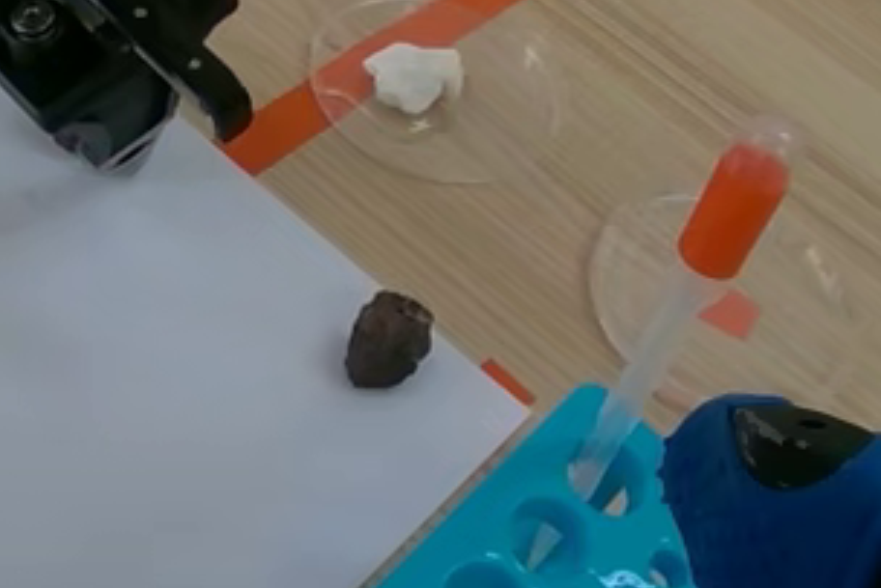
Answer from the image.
- the small dark stone at <389, 340> grip opening (cm): 2
- depth reading for the small dark stone at <389, 340> (cm): 32
- Euclidean distance the white sheet at <120, 470> to the small dark stone at <389, 340> (cm): 8
